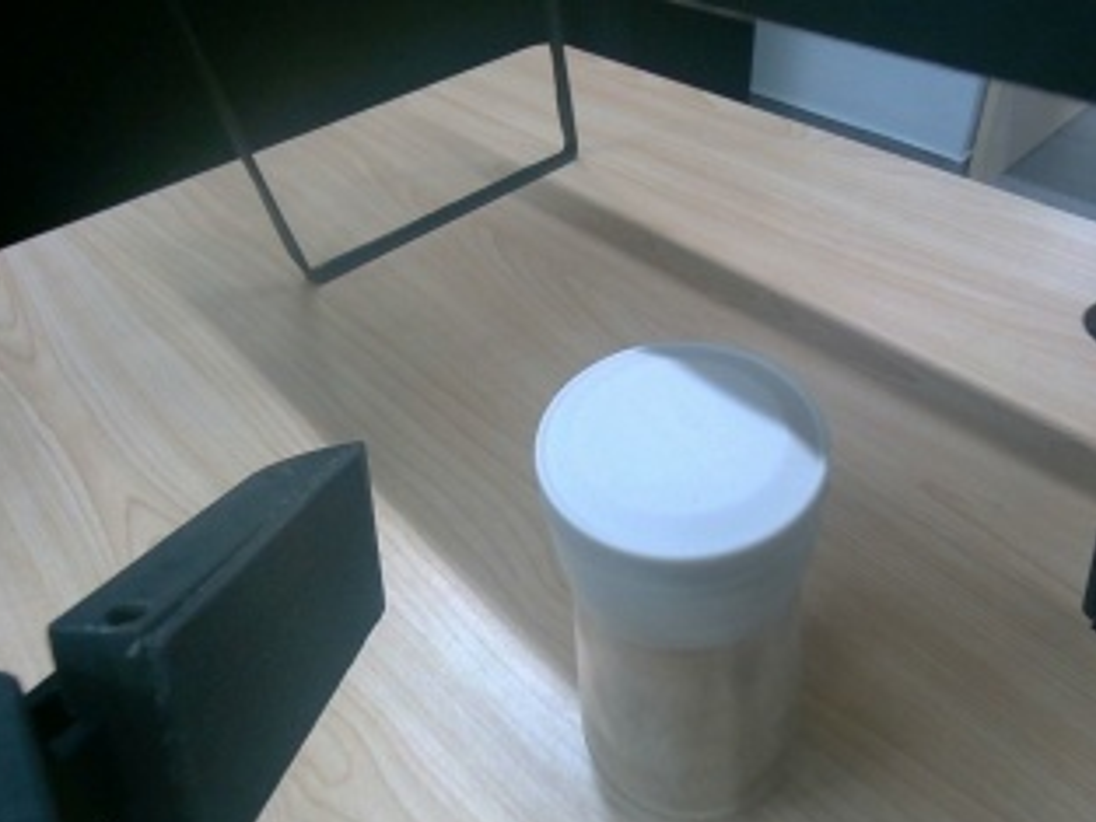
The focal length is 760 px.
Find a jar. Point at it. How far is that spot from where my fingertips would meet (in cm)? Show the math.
Where the fingertips would meet: at (724, 464), depth: about 11.2 cm
Jar: at (684, 578), depth: about 18.3 cm
Forward = object depth - fingertip depth = 18.3 - 11.2 = 7.1 cm
Right of the fingertips: about -0.4 cm
Down from the fingertips: about 3.2 cm
Total distance = sqrt(forward^2 + right^2 + down^2) = sqrt(7.1^2 + (-0.4)^2 + 3.2^2) = 7.8 cm
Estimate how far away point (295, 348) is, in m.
0.507
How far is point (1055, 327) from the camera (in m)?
0.495
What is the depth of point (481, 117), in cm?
77.7
